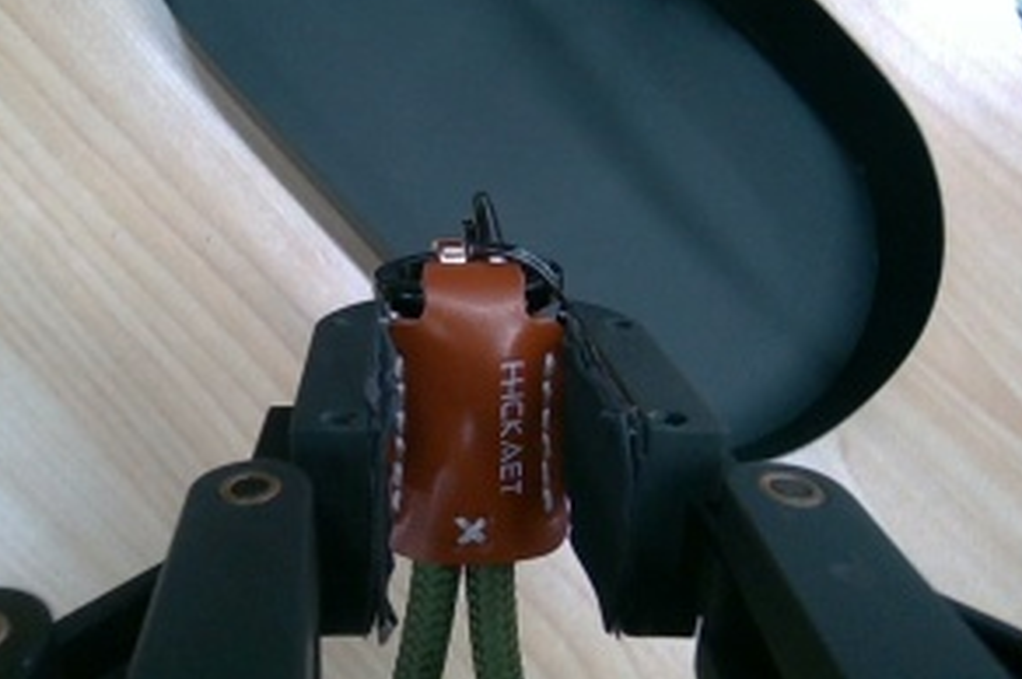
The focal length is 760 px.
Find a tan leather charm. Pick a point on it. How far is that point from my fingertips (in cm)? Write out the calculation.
Where the fingertips would meet: pixel (468, 365), depth ≈ 11.2 cm
Tan leather charm: pixel (477, 502), depth ≈ 9.4 cm
Ahead = object depth − fingertip depth = 9.4 − 11.2 = -1.8 cm
Right of the fingertips ≈ 0.0 cm
Down from the fingertips ≈ 1.6 cm
Distance = √(ahead² + right² + down²) = √((-1.8)² + 0.0² + 1.6²) = 2.4 cm
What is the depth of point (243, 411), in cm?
24.7
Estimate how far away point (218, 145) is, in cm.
25.8
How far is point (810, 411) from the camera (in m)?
0.25
